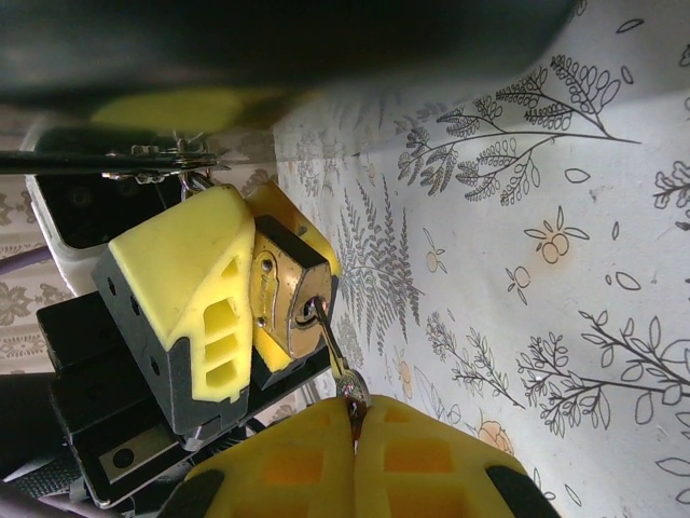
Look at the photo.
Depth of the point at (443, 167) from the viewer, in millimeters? 141 millimeters.
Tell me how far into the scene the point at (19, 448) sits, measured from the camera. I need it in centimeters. 17.7 centimeters.
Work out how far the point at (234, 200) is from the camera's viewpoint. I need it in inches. 4.1 inches.
